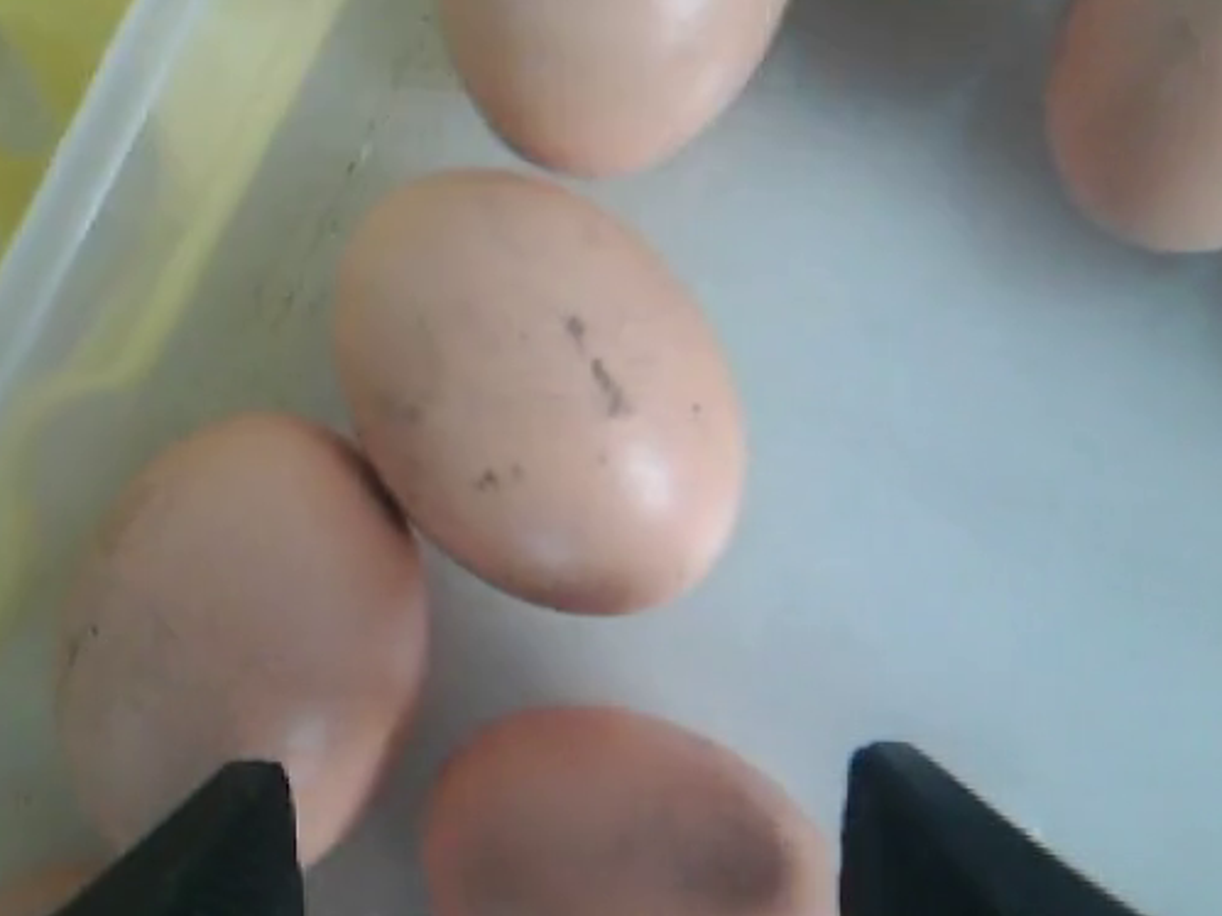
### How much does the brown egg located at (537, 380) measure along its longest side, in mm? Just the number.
57

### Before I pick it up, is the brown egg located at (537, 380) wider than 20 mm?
Yes

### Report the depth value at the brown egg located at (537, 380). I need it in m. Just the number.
0.130

